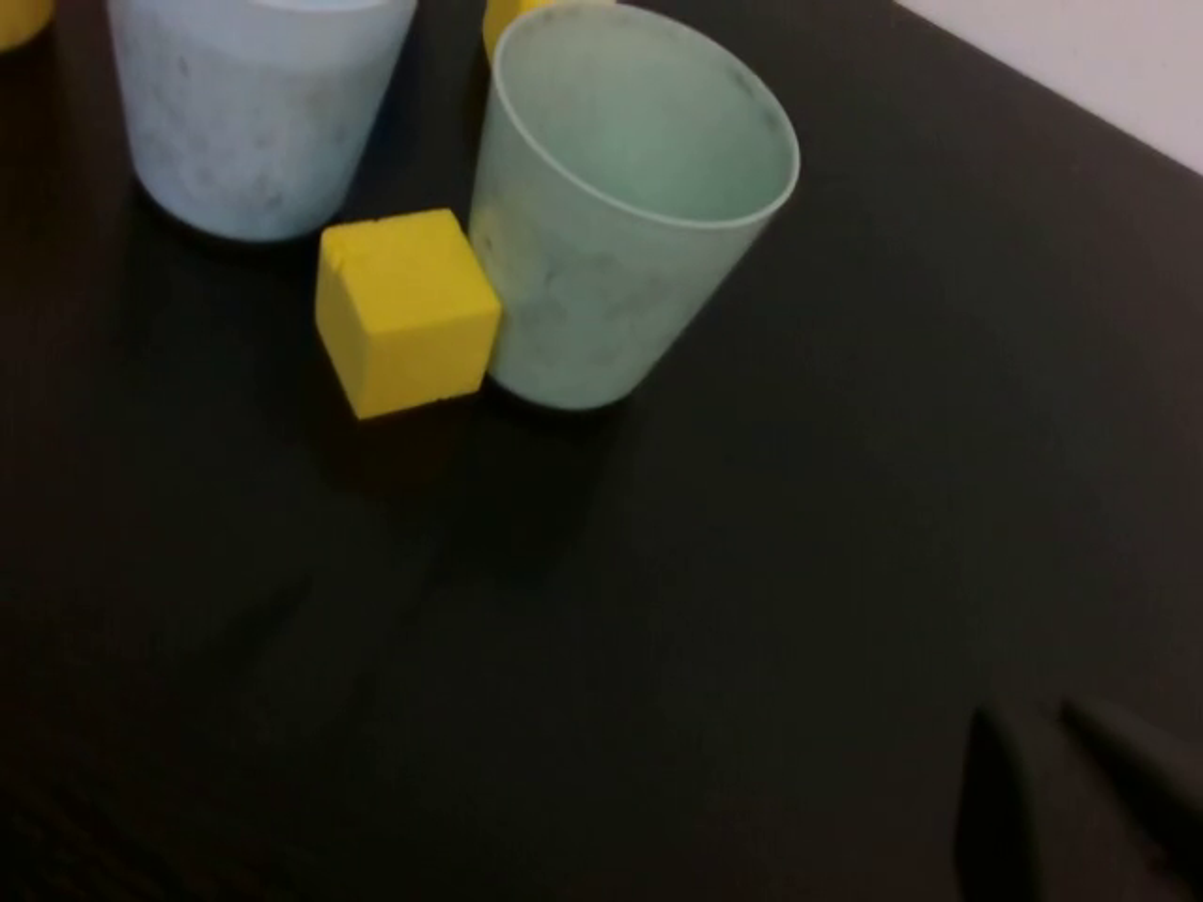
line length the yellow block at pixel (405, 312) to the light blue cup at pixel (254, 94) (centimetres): 6.6
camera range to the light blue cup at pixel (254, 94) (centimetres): 28.8
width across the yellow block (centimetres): 5.1
